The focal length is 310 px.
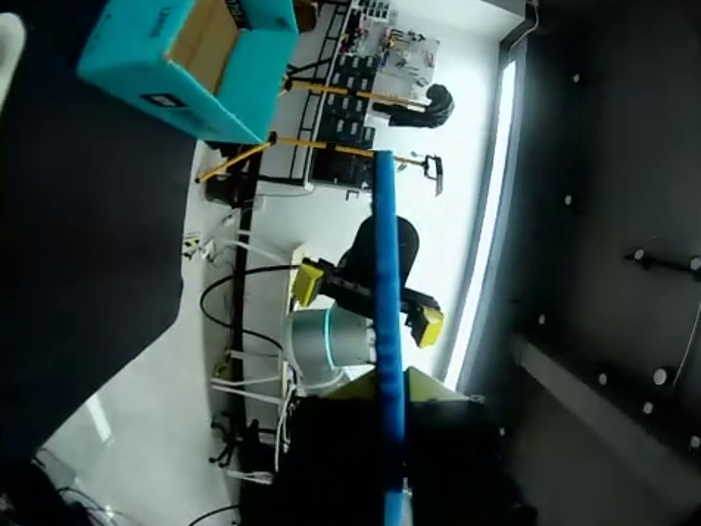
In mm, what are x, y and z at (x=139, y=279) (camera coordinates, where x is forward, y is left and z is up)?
(452, 374, -29)

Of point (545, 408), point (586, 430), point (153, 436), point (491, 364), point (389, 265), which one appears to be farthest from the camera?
point (491, 364)

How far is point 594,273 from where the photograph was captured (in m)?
2.236

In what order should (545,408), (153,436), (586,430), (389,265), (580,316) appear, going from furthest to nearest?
(545,408) > (580,316) > (586,430) > (153,436) > (389,265)

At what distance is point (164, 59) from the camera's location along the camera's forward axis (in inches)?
7.80

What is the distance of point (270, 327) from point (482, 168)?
2893 millimetres

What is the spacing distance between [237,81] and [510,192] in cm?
286.0

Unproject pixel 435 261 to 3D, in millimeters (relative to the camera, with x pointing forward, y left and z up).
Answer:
(3166, -884, 15)

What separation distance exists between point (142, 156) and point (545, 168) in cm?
342.8

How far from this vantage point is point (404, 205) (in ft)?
10.002

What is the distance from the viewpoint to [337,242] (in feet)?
10.122

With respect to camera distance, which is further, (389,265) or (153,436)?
(153,436)

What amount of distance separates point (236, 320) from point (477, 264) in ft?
8.628

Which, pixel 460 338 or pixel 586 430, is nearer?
pixel 586 430

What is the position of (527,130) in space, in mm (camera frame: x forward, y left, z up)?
(2633, -1809, 1396)

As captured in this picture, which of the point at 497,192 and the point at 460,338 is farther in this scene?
the point at 460,338

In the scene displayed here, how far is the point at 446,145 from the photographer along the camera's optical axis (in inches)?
117.00

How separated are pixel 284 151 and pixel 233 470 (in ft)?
11.989

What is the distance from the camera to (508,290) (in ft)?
9.711

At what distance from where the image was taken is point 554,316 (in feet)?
9.037

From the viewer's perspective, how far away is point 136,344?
447 millimetres

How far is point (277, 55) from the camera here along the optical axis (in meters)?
0.550

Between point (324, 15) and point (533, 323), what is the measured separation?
4224 millimetres
